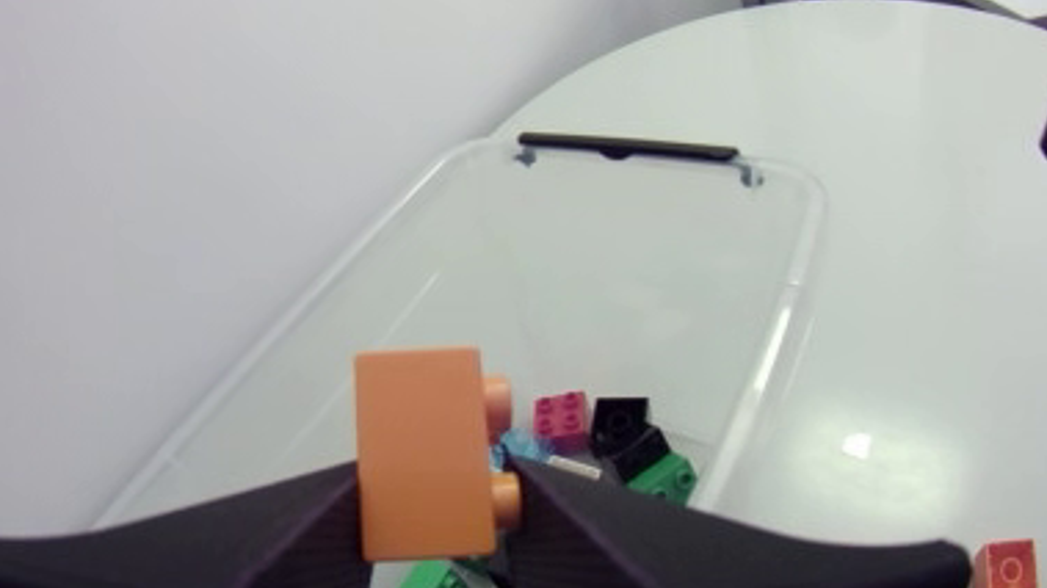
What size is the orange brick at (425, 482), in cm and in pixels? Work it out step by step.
Actual size ≈ 3.0 cm
Edges: (418, 352), (429, 556)
Apparent size = √((429 - 418)² + (556 - 352)²) = 204 px
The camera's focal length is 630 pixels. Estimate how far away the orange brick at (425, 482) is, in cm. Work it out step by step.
Depth = focal length × actual size / apparent size = 630 × 3.0 / 204 = 9.3 cm
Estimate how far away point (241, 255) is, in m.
0.521
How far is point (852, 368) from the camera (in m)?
0.325
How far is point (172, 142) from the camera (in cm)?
45.2
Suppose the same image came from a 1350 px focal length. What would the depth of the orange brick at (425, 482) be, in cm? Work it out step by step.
Depth = focal length × actual size / apparent size = 1350 × 3.0 / 204 = 19.9 cm
